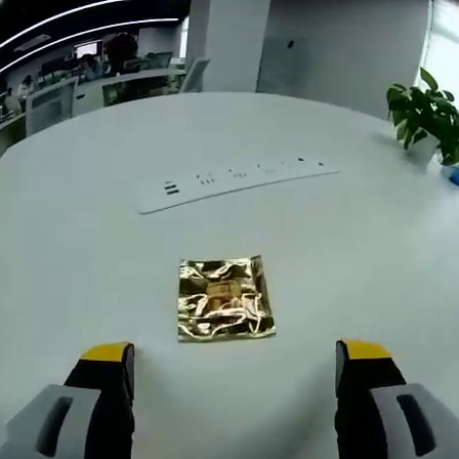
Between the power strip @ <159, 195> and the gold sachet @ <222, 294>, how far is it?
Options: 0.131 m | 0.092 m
0.131 m
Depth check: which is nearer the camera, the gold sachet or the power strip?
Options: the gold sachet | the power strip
the gold sachet
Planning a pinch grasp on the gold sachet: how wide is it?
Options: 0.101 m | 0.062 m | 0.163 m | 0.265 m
0.062 m
